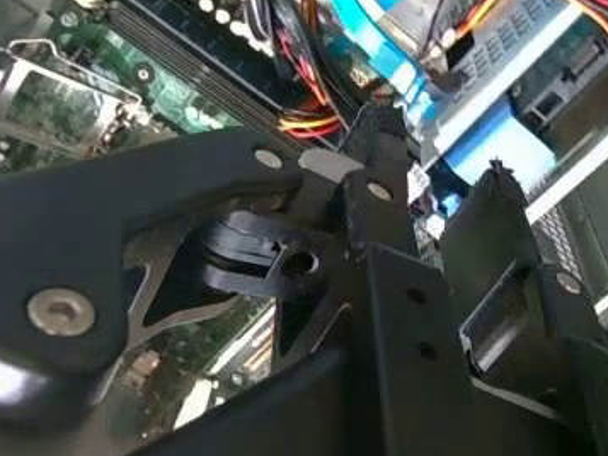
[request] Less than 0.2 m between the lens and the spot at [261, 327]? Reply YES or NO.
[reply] NO.
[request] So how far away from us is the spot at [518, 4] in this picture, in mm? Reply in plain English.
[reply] The spot at [518, 4] has a depth from the camera of 236 mm.
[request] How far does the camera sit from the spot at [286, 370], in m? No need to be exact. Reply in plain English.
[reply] The camera is separated from the spot at [286, 370] by 0.08 m.
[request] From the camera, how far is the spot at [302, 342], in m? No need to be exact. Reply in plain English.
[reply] The spot at [302, 342] has a depth from the camera of 0.10 m.
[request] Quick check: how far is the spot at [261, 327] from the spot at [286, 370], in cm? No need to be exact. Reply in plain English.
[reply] The direct distance between the spot at [261, 327] and the spot at [286, 370] works out to 28 cm.
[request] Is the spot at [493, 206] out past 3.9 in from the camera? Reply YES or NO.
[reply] YES.
